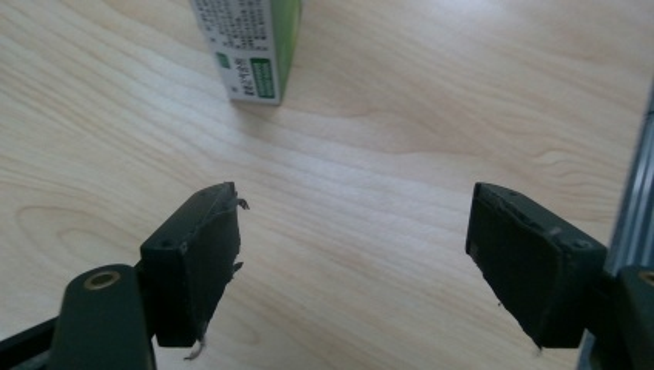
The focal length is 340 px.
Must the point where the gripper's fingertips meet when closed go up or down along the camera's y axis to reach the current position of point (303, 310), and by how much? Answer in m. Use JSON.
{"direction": "down", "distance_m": 0.053}

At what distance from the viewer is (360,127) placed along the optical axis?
17.9cm

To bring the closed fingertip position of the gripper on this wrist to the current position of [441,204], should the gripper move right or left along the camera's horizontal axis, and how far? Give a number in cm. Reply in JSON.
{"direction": "right", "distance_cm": 5.2}

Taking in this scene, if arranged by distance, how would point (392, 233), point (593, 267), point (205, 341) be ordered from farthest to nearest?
point (392, 233) > point (205, 341) > point (593, 267)

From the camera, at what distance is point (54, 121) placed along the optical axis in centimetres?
16.2

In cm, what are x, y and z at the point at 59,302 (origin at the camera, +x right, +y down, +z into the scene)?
(-11.8, 5.2, 14.6)

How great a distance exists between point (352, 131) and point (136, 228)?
11.6 centimetres

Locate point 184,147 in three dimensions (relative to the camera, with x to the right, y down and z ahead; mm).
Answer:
(-71, -19, 166)

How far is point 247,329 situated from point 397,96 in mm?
141

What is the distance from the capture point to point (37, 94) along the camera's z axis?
0.536 ft

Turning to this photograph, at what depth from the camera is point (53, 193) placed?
15.5 centimetres

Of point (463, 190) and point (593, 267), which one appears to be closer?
point (593, 267)

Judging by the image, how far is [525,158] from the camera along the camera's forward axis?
18.7 cm

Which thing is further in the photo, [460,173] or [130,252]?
[460,173]

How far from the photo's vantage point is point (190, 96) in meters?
0.172

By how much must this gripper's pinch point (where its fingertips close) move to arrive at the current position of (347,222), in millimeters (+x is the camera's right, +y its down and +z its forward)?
(2, 13, 56)

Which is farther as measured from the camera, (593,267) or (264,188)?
(264,188)

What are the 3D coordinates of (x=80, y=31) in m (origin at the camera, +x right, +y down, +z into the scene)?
(-0.127, -0.079, 0.172)

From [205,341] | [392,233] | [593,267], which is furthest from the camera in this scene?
[392,233]

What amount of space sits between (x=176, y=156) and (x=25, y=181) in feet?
0.223

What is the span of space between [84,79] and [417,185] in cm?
17.8

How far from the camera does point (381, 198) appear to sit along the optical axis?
0.567ft

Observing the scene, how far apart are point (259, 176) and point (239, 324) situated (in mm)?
70

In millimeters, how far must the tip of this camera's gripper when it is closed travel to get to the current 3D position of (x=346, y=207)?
58

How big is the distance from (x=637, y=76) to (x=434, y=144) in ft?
0.470

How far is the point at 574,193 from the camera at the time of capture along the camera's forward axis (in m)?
0.186

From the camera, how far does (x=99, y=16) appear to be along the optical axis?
17.4 cm
